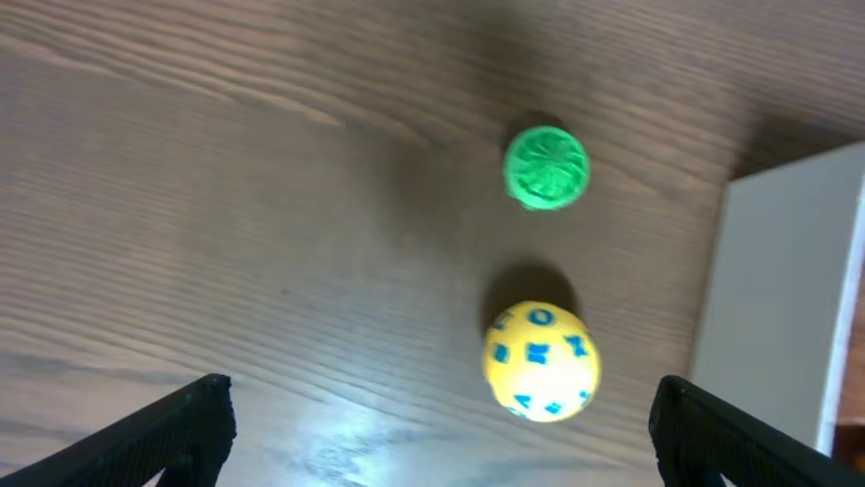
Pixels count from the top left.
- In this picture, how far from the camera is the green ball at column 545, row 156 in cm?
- about 27.1 centimeters
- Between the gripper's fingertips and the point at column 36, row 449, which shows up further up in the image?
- the gripper's fingertips
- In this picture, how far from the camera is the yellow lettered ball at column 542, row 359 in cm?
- about 22.7 centimeters
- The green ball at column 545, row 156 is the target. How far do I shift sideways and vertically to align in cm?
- right 6.8 centimeters / up 0.2 centimeters
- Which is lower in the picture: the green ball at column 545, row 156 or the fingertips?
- the fingertips
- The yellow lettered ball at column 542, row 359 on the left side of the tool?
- no
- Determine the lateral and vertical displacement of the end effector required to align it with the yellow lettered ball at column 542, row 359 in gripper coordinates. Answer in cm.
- right 5.6 centimeters / down 8.1 centimeters
